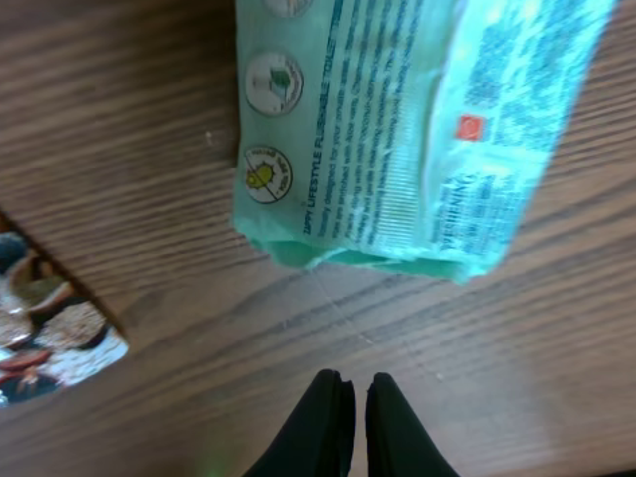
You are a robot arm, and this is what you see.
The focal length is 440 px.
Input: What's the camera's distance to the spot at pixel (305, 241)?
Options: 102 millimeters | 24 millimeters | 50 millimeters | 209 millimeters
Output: 102 millimeters
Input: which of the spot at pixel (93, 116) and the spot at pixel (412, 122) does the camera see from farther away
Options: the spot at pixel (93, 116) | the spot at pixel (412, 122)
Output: the spot at pixel (93, 116)
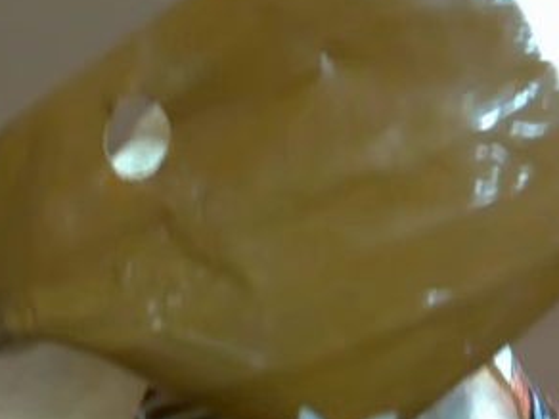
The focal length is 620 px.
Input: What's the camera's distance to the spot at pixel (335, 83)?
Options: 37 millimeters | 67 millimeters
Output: 67 millimeters
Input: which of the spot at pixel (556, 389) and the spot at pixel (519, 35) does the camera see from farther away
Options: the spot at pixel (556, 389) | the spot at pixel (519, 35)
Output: the spot at pixel (556, 389)
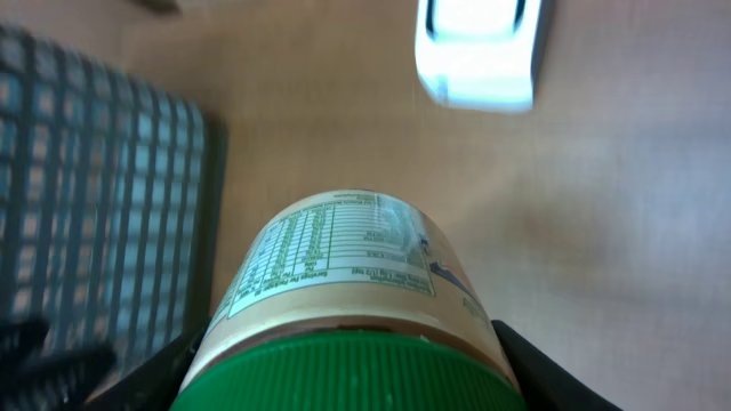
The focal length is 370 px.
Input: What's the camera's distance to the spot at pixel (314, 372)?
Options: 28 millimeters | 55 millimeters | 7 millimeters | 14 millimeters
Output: 55 millimeters
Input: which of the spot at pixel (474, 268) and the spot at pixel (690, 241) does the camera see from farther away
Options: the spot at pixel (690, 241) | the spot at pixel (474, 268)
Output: the spot at pixel (474, 268)
